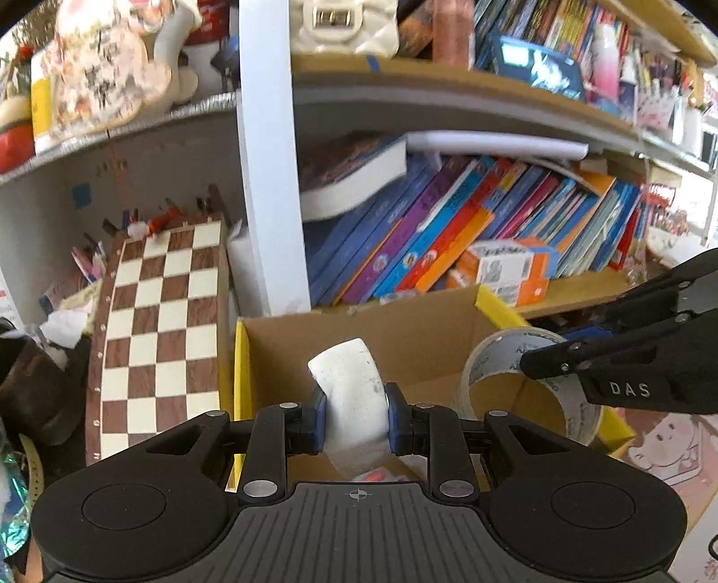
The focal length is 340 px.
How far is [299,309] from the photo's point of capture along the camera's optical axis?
1.044 ft

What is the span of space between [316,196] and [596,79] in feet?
1.49

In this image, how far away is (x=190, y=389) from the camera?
0.25m

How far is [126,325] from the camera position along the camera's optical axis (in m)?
0.27

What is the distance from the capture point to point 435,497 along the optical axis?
0.06 m

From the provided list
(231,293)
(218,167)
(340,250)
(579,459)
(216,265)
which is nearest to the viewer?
(579,459)

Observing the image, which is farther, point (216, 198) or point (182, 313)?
point (216, 198)

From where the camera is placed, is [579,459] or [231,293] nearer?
[579,459]

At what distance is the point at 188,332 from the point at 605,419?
34.1cm

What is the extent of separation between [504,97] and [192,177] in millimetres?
486

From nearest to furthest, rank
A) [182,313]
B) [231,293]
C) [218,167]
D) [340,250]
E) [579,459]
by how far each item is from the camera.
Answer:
1. [579,459]
2. [182,313]
3. [231,293]
4. [340,250]
5. [218,167]

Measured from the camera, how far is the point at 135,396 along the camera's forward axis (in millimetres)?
240

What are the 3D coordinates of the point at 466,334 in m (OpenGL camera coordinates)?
(0.110, -0.026, -0.336)

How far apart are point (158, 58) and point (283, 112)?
0.388ft

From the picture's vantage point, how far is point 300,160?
0.51m

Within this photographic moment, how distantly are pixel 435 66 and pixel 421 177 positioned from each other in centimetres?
14.9

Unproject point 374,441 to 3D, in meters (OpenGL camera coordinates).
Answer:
(0.005, -0.050, -0.120)

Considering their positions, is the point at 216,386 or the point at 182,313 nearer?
the point at 216,386

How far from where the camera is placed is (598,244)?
49.1cm

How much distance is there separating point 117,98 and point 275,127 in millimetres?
141

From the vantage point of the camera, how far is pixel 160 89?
180mm

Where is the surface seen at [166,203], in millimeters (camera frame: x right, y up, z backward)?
(-294, 161, -430)

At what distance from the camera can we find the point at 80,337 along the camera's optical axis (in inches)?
12.24
